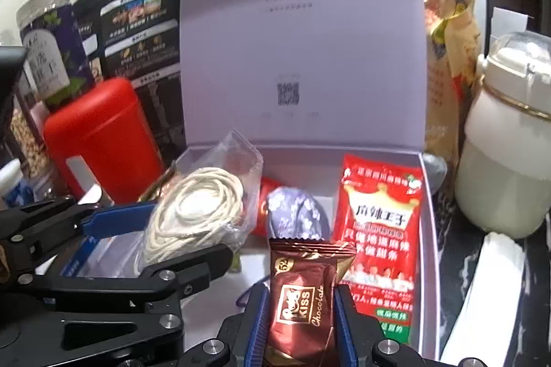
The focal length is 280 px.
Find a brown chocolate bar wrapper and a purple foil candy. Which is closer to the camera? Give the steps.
Brown chocolate bar wrapper: at (302, 308), depth: about 11.4 cm
Purple foil candy: at (293, 212), depth: about 18.7 cm
Comparison: 11.4 < 18.7
Closer: brown chocolate bar wrapper
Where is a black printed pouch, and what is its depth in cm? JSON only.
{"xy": [137, 27], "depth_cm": 20.7}
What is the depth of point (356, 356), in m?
0.07
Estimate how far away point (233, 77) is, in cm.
22.3
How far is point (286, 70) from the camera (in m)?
0.21
